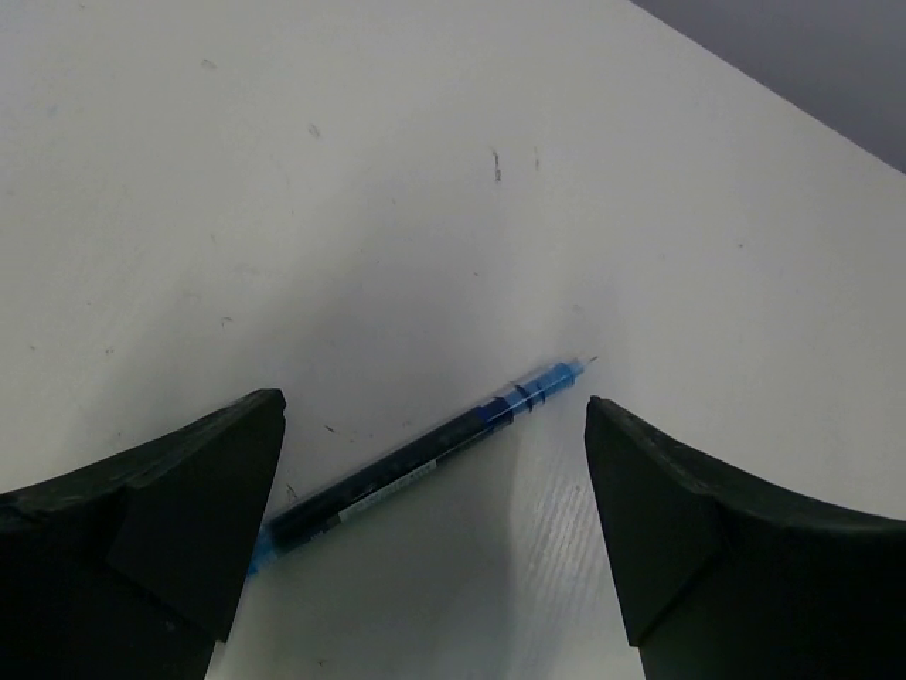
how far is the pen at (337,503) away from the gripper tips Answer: Roughly 3 cm.
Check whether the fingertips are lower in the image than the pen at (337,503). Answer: No.
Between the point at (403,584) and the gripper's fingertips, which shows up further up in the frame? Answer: The gripper's fingertips.
